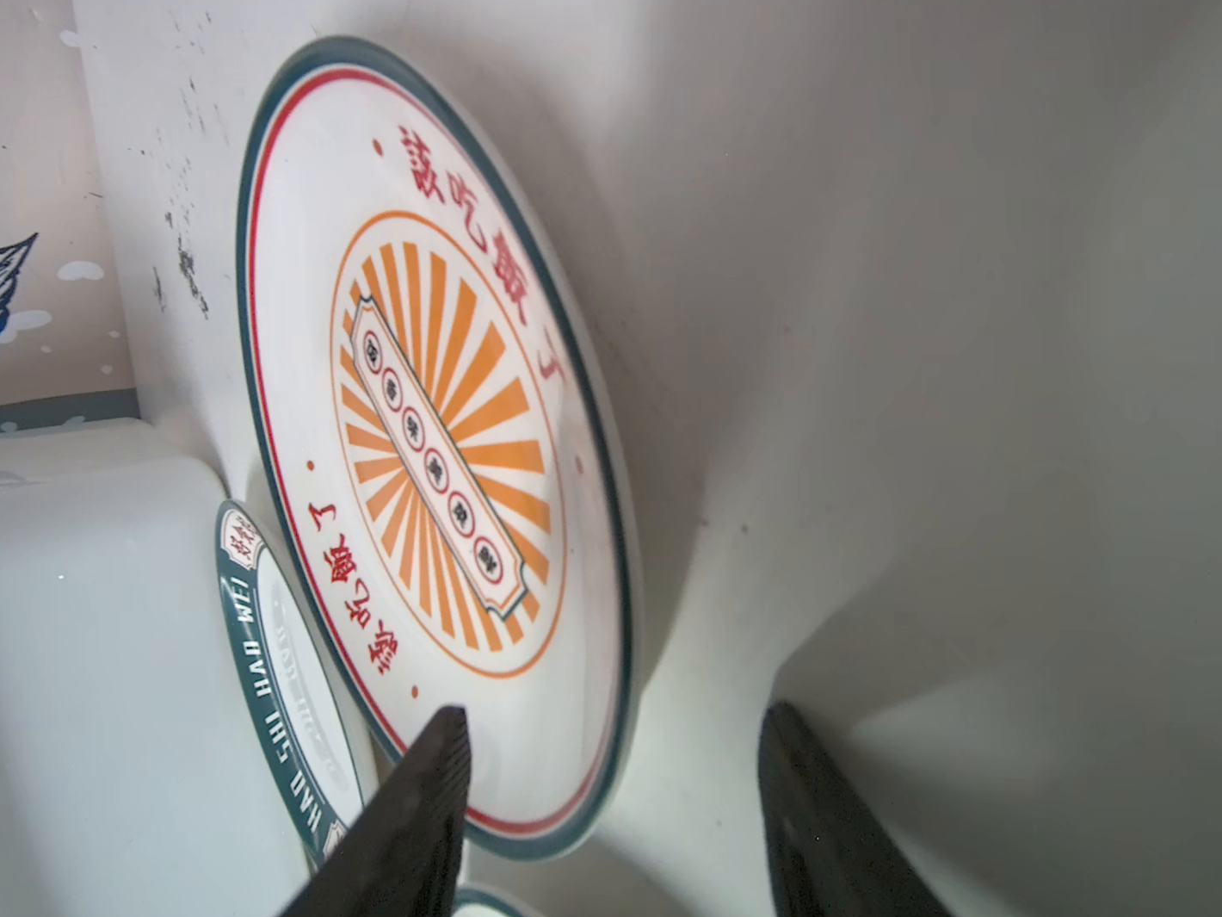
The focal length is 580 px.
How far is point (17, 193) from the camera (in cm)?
41.9
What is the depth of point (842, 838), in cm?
6.7
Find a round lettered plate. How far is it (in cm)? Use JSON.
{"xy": [443, 463], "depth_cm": 14.6}
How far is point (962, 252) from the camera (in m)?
0.06
